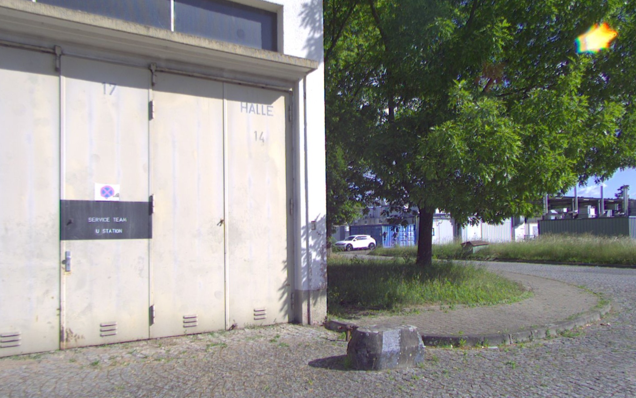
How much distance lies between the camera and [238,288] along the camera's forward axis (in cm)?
639

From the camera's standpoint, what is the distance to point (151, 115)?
234 inches

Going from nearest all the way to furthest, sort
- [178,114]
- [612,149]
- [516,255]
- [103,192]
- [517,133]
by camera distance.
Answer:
[103,192] < [178,114] < [517,133] < [612,149] < [516,255]

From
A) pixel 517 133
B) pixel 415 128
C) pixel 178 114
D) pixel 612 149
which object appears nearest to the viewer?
pixel 178 114

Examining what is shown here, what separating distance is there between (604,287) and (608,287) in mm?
356

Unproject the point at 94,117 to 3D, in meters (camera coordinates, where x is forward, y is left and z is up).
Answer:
(5.54, 2.86, 1.00)

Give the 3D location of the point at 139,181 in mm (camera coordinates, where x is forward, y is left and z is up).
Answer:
(5799, 2390, 231)

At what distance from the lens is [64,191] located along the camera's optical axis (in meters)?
5.30

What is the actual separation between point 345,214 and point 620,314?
17.9m

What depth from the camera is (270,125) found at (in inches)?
272

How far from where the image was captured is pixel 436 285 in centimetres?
918

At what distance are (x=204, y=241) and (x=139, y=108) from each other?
6.39 feet

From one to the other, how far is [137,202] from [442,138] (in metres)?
4.60

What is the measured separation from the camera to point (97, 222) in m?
5.46

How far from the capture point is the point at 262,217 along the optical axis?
22.1ft

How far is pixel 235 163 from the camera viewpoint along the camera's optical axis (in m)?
6.55

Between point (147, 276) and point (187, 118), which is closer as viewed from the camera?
point (147, 276)

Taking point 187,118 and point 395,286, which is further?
point 395,286

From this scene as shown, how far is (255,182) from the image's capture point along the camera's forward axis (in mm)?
6692

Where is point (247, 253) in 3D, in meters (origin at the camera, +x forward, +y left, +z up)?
(6.54, 1.06, -0.77)

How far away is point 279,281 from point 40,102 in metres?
3.95

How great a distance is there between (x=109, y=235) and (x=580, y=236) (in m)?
28.2

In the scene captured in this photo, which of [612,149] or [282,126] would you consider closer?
[282,126]
